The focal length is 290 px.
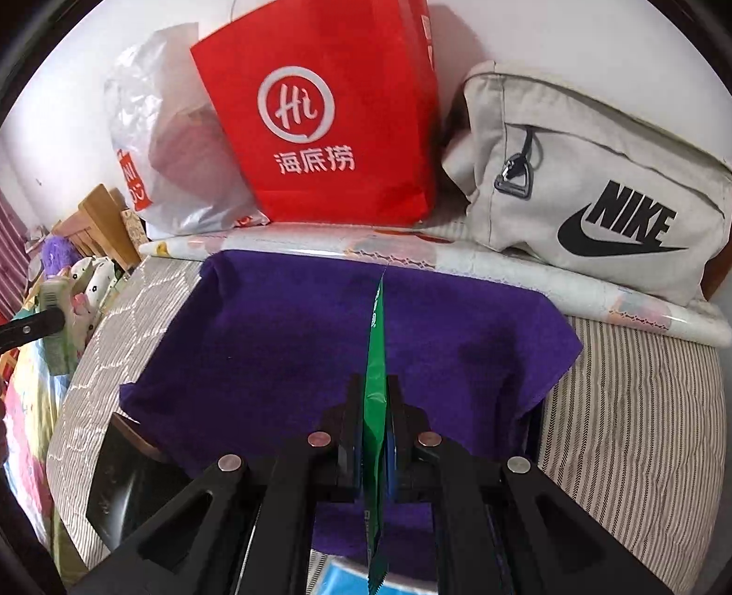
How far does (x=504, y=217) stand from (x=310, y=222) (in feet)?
0.760

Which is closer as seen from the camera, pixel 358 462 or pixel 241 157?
pixel 358 462

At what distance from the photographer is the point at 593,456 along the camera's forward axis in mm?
140

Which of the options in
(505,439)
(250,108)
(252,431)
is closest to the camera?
(505,439)

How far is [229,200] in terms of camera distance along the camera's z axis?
35.0cm

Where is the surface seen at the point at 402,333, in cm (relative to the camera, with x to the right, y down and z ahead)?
(3.0, 2.9, 23.2)

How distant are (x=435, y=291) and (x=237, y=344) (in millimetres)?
190

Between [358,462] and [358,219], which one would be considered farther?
[358,219]

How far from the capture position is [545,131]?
0.171m

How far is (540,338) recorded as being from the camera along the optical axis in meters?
0.174

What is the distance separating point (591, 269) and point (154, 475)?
394mm

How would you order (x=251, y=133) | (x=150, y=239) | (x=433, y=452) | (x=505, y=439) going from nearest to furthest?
(x=433, y=452) < (x=505, y=439) < (x=251, y=133) < (x=150, y=239)

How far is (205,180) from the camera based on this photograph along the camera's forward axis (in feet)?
1.038

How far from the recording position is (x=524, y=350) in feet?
0.590

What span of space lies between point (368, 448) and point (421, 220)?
0.268m

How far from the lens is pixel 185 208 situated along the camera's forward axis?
324 mm

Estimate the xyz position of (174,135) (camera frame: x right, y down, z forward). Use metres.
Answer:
(-0.240, -0.206, 0.258)

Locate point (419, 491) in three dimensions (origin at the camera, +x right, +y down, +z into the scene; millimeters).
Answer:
(13, 48, 58)

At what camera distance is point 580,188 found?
0.560 ft

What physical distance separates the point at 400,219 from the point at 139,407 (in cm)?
33.2

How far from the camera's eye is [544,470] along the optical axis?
0.148 meters

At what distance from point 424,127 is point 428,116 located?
0.017 meters

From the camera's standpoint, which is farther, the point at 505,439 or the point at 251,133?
the point at 251,133
